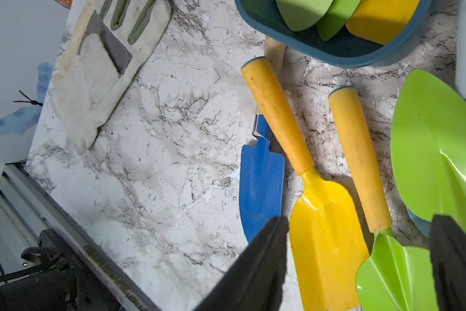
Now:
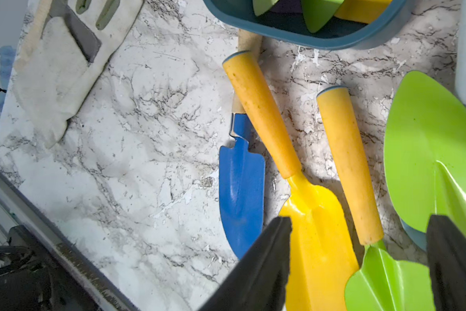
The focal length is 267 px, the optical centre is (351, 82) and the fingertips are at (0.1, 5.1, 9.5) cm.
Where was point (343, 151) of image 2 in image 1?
[353, 145]
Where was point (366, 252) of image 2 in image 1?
[375, 239]
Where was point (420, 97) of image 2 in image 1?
[423, 92]
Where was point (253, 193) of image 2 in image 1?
[272, 190]
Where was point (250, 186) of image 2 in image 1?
[270, 184]
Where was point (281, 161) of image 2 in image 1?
[295, 159]
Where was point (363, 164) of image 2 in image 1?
[372, 157]
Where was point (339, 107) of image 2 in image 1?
[349, 105]
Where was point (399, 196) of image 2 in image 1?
[406, 188]
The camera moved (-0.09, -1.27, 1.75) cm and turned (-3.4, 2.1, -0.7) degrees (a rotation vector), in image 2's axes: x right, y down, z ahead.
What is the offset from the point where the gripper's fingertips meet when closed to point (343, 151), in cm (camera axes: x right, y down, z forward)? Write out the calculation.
Same point in image 1: (353, 145)
Lens distortion: small
Without the rotation = (353, 145) rotated by (3.4, -2.1, 0.7) degrees = (343, 128)
Disparity in y = 128 − 151 = -23 px
Pixels from centre = 128 − 82 = 46 px
Depth = (focal length × move down − pixels from centre × move ahead) / disparity = (267 × (-1.27) − 46 × 1.75) / (-23) = (-339.09 − 80.5) / (-23) = -419.59 / (-23) = 18.2 cm
Right of the camera ≈ -0.5 cm
Down from the camera ≈ 4.4 cm
From the fingertips = (right, down, depth) − fingertips = (-0.5, 4.4, 18.2) − (0.1, 5.1, 9.5) = (-0.6, -0.7, 8.7) cm
If I closed now, would that point be between the fingertips? no
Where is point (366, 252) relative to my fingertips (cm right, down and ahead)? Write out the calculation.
Same point in image 1: (375, 239)
Lens distortion: small
Without the rotation = (375, 239) rotated by (3.4, -2.1, 0.7) degrees = (363, 218)
Disparity in y = 218 − 252 = -34 px
Pixels from centre = 218 − 82 = 136 px
Depth = (focal length × move down − pixels from centre × move ahead) / disparity = (267 × (-1.27) − 136 × 1.75) / (-34) = (-339.09 − 238) / (-34) = -577.09 / (-34) = 17.0 cm
Right of the camera ≈ 1.0 cm
Down from the camera ≈ 10.1 cm
From the fingertips = (right, down, depth) − fingertips = (1.0, 10.1, 17.0) − (0.1, 5.1, 9.5) = (0.9, 5.0, 7.5) cm
If I closed now, would that point be between the fingertips? no
